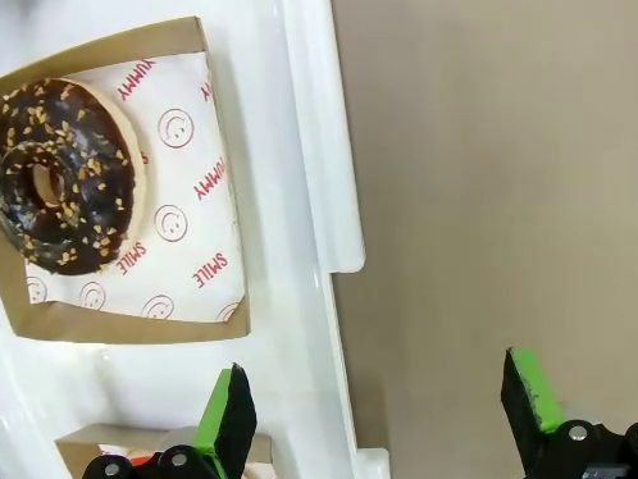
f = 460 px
Input: For this image, determine the depth of pixel x=587, y=297. Roughly is fine.
Output: 8 inches
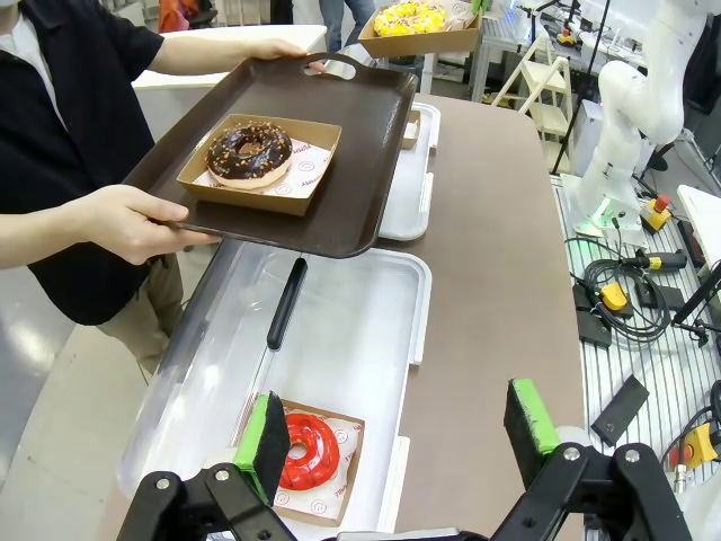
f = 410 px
Input: For this image, determine the depth of the red donut @ x=311, y=450. Roughly is fine.
Output: 17 inches
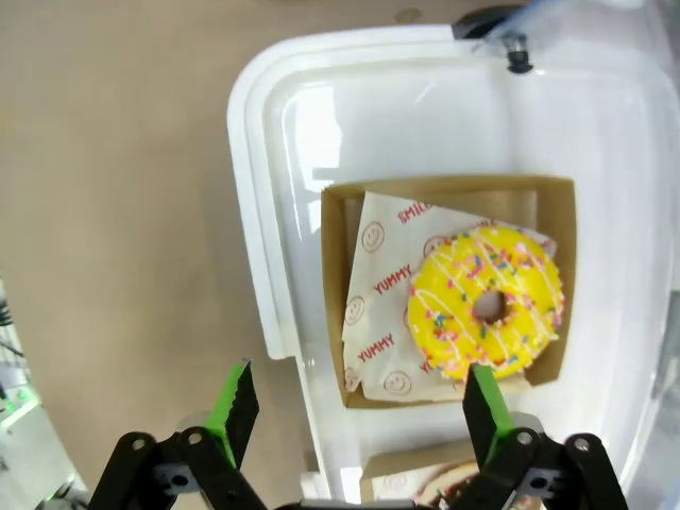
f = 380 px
Input: For this image, determine the depth of pixel x=301, y=231. Roughly is fine.
Output: 9 inches
